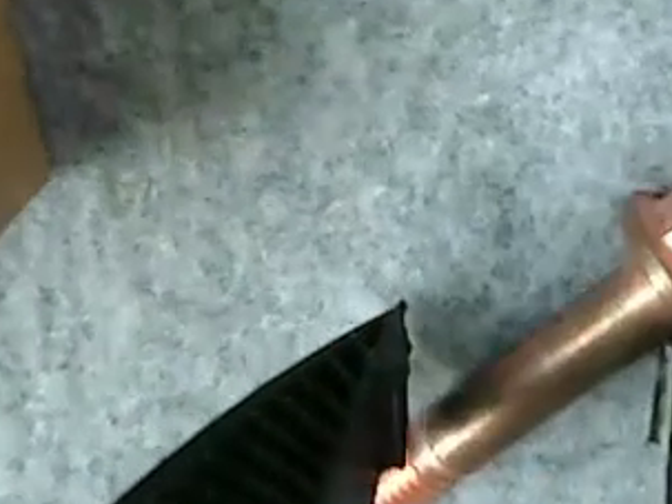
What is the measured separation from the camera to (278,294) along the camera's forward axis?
12.5cm

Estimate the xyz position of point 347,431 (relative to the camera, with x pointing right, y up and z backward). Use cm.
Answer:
(0.1, -1.9, -10.8)

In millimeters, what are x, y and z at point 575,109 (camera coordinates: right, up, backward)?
(26, 16, -107)

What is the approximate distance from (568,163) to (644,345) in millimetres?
23

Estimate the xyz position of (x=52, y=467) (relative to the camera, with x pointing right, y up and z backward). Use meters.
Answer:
(-0.038, -0.029, -0.144)

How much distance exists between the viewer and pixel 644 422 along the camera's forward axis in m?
0.125

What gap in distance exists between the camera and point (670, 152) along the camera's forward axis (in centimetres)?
10.7

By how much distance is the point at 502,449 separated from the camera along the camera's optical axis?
125mm

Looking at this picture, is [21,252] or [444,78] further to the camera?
[21,252]

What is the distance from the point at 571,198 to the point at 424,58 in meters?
0.023

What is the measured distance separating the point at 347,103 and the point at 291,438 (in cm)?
3.7

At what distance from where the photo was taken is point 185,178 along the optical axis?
12.0cm

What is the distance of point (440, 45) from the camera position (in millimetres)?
107

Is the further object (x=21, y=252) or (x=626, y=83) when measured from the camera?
(x=21, y=252)

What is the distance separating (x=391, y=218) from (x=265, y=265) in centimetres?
1.7

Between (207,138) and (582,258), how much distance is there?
46 mm

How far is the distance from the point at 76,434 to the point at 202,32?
0.060 m

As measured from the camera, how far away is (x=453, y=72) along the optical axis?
0.354ft

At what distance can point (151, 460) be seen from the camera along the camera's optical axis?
141 mm

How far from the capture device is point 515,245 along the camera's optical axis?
11.6cm
